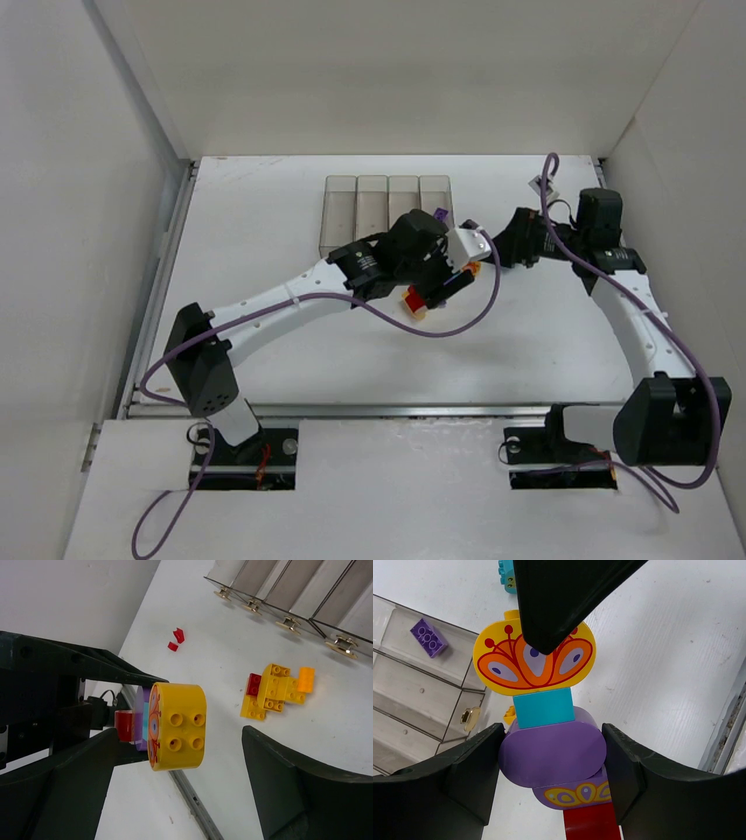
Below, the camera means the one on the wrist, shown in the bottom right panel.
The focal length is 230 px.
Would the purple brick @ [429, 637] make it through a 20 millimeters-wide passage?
No.
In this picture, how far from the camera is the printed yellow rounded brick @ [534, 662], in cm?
11.6 centimeters.
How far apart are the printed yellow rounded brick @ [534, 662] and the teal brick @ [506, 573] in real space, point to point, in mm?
260 millimeters.
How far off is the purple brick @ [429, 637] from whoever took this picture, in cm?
36.8 centimeters.
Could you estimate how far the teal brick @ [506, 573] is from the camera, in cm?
31.3 centimeters.
